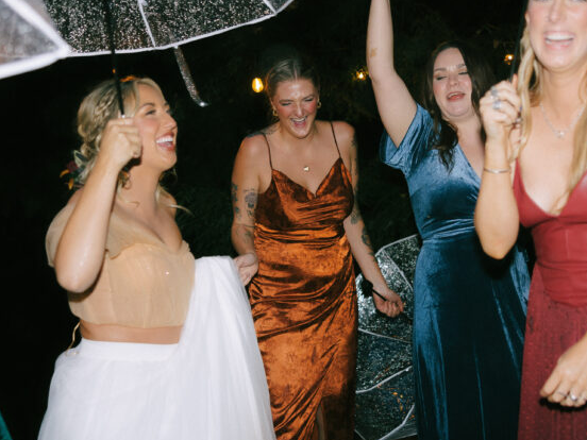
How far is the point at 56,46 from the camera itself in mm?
1658

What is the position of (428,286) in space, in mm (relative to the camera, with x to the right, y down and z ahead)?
(623, 307, 3420)

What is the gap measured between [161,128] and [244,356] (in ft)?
3.06

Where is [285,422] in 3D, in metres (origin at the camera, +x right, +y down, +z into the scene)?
(-0.04, 1.11, 4.05)

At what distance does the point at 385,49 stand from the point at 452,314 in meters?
1.23

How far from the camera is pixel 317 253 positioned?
414cm

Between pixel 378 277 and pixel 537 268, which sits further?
pixel 378 277

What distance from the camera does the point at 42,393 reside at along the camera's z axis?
7357 millimetres

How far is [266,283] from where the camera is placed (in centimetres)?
414

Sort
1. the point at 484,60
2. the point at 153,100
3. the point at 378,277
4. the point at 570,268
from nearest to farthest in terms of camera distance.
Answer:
the point at 570,268 < the point at 153,100 < the point at 484,60 < the point at 378,277

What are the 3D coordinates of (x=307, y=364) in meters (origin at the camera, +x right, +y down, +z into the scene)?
(0.08, 0.79, 4.08)

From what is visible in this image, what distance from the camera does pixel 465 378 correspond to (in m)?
3.28

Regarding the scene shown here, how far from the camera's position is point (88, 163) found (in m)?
2.87

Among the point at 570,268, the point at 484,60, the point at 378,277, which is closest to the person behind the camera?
the point at 570,268

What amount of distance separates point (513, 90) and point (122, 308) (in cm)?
150

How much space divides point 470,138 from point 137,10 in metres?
1.56

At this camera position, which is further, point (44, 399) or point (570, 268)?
point (44, 399)

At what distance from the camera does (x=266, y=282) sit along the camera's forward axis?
4143mm

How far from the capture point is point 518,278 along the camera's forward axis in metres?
3.36

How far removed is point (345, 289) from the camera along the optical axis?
417 centimetres

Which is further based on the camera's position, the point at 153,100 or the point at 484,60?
the point at 484,60

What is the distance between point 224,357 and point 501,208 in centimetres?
125

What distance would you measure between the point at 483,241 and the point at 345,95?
15.1 ft
